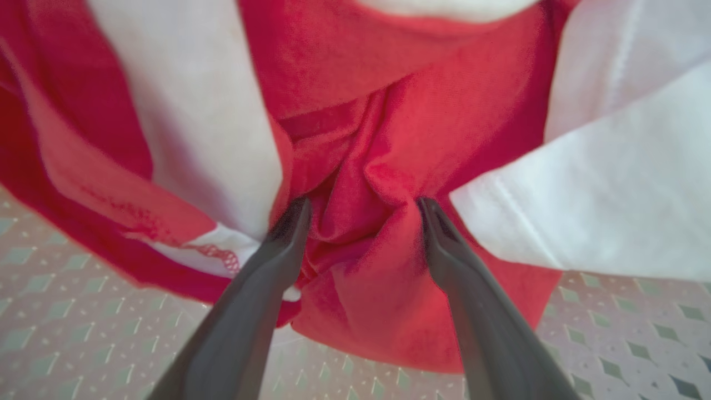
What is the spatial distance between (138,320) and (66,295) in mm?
32

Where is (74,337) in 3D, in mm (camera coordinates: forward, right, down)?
(94, -105, 55)

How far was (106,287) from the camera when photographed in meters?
0.113

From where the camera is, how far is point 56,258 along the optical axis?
9.9cm

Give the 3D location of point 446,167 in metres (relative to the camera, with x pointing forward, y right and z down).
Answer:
(0.097, 0.033, -0.008)

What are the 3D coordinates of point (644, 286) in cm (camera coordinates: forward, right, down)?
(9.6, 10.9, 3.6)

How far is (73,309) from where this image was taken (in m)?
0.098

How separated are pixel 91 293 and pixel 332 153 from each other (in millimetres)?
116

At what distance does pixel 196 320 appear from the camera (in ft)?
0.463

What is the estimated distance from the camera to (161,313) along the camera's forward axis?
130mm

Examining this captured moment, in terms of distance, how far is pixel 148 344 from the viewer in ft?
0.386

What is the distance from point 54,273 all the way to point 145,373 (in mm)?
54

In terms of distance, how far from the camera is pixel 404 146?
9.0cm

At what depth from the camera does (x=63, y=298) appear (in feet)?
0.315

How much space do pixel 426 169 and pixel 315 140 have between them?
1.58 inches

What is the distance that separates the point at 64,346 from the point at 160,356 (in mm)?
38

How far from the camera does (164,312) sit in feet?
0.431
